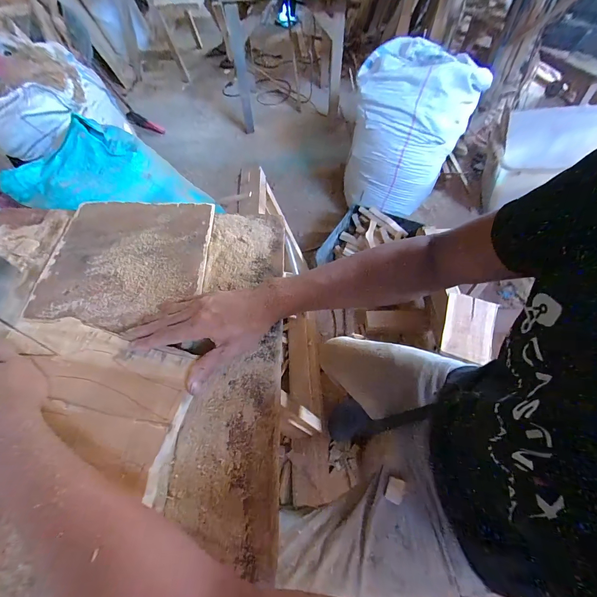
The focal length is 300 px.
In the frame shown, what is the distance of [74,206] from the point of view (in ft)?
3.401

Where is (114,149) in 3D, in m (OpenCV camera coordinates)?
(-0.678, -0.551, 1.105)

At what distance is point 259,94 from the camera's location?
2.210 m

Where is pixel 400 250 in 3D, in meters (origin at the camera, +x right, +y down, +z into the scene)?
(0.143, -0.067, 0.420)

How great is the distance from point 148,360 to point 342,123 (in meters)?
2.015

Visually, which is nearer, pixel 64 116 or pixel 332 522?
pixel 332 522

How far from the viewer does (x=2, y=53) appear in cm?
110.7

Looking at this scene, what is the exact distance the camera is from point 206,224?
0.521m

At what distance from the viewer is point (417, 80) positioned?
1.072 m

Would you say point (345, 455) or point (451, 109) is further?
point (451, 109)

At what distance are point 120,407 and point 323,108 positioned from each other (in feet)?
7.787

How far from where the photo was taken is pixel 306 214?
1.667 m

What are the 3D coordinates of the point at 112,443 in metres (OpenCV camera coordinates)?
(-0.190, 0.148, 0.307)

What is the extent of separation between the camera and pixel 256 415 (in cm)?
35.9

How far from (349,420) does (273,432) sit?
2.671 feet

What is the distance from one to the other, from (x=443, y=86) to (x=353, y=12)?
1.190 metres

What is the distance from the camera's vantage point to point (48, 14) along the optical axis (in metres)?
1.239

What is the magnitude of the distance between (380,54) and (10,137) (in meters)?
1.385

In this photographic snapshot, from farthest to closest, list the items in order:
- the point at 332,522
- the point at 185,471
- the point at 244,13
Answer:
the point at 244,13 > the point at 332,522 > the point at 185,471

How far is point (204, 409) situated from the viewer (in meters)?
0.357

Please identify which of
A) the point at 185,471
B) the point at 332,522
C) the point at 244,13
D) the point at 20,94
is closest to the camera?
the point at 185,471

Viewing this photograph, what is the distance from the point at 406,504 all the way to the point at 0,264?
62.7 centimetres

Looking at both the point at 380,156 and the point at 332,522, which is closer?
the point at 332,522
